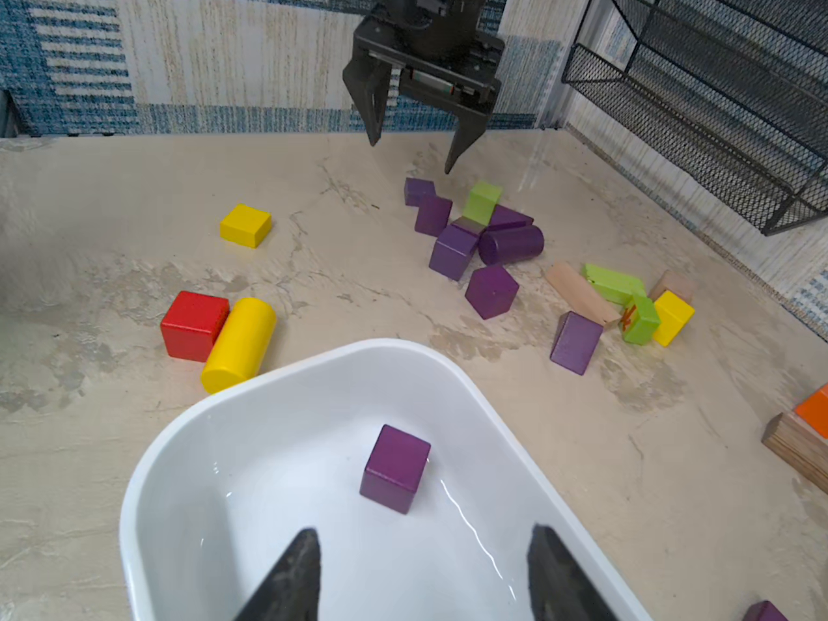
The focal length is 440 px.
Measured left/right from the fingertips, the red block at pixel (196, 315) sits 0.144 m left.
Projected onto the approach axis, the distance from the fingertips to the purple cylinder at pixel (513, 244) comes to 0.332 m.
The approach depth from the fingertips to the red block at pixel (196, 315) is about 0.178 m.
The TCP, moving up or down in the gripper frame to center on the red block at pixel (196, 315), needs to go 0.036 m down.
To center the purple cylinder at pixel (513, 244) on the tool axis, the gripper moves 0.079 m right and 0.044 m down.
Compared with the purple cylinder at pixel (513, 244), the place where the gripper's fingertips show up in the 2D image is lower.
